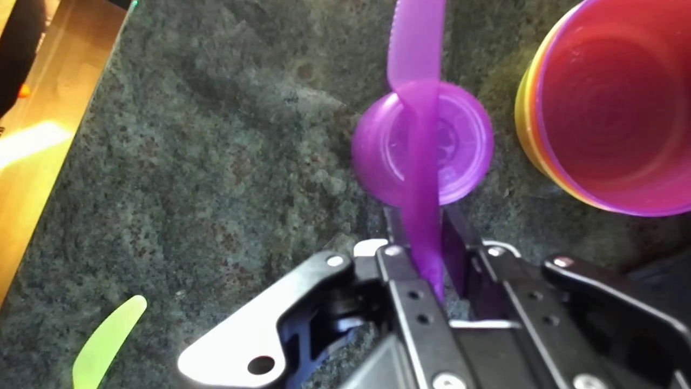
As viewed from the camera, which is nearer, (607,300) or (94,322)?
(607,300)

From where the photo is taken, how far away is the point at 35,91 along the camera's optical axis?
119.3 cm

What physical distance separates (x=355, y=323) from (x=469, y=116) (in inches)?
4.12

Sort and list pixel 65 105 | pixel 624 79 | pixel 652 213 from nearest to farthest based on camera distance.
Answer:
pixel 652 213
pixel 624 79
pixel 65 105

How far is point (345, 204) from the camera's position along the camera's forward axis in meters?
0.265

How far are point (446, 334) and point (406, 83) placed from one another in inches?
4.07

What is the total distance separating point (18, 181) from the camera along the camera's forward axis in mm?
1225

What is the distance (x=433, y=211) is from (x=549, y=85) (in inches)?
5.62

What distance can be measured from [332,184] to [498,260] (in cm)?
15.3

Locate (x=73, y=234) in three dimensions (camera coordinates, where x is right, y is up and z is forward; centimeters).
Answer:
(-18.8, -2.6, 27.0)

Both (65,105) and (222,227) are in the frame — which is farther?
(65,105)

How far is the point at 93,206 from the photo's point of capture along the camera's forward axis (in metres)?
0.269

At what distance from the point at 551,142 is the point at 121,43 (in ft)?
0.930

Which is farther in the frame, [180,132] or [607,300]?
[180,132]

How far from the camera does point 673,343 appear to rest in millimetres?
94

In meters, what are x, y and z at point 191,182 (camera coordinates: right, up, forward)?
(-0.105, 0.009, 0.266)

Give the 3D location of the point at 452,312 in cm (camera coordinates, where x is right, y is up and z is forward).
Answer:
(7.0, -7.9, 26.8)

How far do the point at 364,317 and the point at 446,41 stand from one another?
19.8 cm

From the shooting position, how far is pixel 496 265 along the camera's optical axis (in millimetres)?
123

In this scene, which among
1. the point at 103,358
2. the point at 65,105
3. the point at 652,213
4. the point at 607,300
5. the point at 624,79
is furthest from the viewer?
the point at 65,105

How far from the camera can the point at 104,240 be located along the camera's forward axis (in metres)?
0.270

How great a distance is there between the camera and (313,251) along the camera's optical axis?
268 millimetres

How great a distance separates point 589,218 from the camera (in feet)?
0.859
